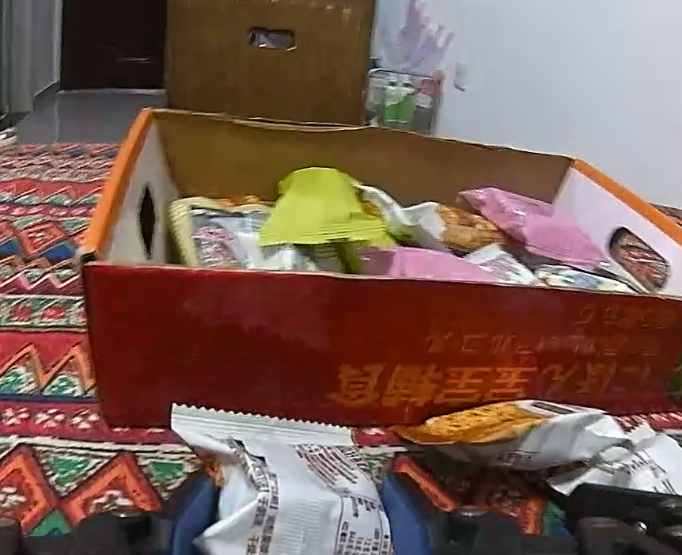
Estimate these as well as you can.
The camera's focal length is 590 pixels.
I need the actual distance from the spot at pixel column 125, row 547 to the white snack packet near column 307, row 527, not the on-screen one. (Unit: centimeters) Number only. 4.7
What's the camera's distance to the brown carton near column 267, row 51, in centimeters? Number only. 105.3
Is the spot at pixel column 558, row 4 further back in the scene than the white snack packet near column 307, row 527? yes
